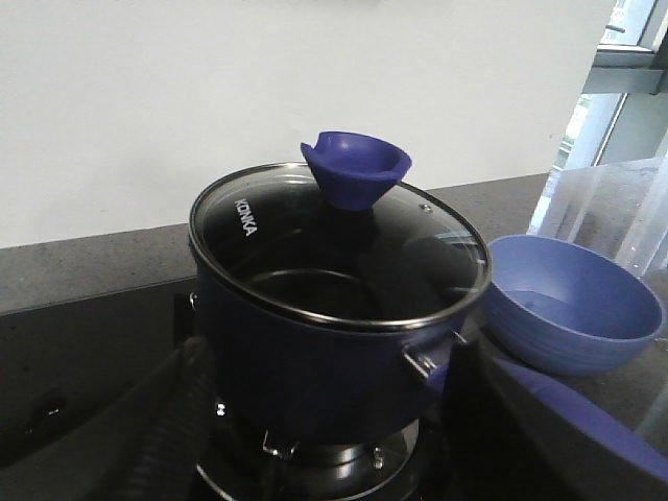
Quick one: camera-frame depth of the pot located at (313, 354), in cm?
approx. 23.0cm
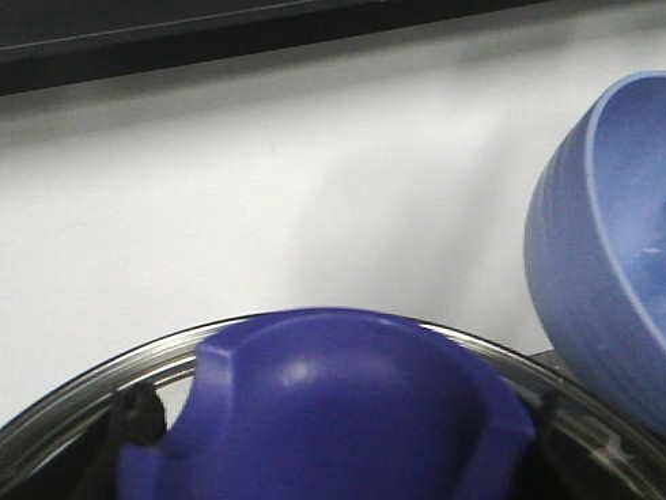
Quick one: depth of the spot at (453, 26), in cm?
approx. 42.3cm
